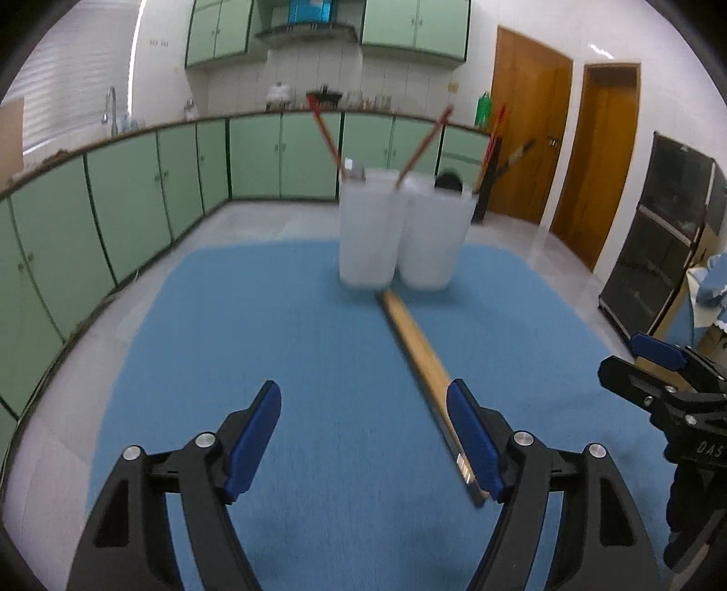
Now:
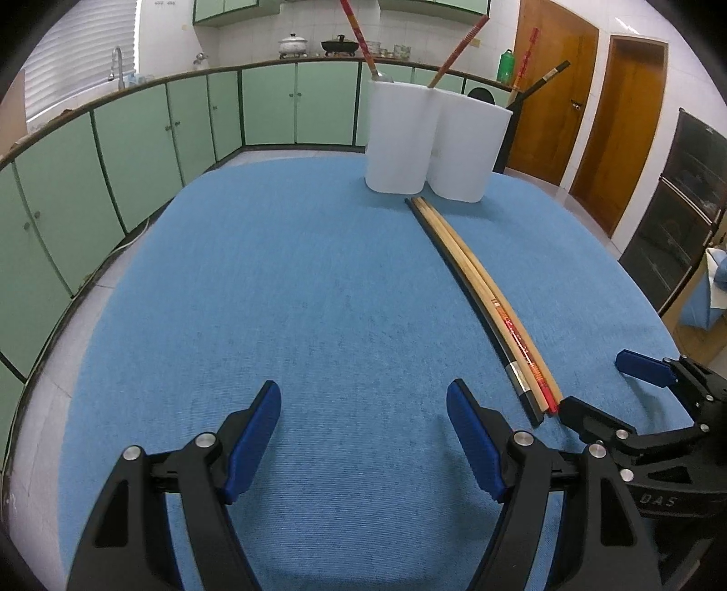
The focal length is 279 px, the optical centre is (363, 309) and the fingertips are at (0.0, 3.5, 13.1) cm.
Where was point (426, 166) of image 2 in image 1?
[395, 260]
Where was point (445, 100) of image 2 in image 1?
[410, 201]
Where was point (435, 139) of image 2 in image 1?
[401, 236]
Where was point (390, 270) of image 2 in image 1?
[357, 375]
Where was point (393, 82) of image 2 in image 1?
[363, 182]
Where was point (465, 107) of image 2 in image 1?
[430, 204]
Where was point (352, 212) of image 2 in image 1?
[324, 310]
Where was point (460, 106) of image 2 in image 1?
[425, 204]
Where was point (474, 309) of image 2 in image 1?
[430, 410]
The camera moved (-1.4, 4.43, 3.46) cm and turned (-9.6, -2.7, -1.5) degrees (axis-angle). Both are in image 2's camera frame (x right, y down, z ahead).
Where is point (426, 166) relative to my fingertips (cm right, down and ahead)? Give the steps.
Same point in image 1: (395, 260)
Lens distortion: too large to triangulate
Estimated depth ≈ 26.0 cm
Right of the camera ≈ 6.7 cm
Down from the camera ≈ -14.9 cm
Offset = (right, down, depth) - fingertips = (6.7, -14.9, 26.0) - (0.0, 3.5, 13.1) = (6.7, -18.4, 12.9) cm
Between the fingers? no
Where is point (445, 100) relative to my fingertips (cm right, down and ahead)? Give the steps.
Same point in image 1: (410, 201)
Lens distortion: too large to triangulate
Estimated depth ≈ 19.7 cm
Right of the camera ≈ 7.6 cm
Down from the camera ≈ -19.3 cm
Offset = (right, down, depth) - fingertips = (7.6, -19.3, 19.7) - (0.0, 3.5, 13.1) = (7.6, -22.8, 6.6) cm
Between the fingers? no
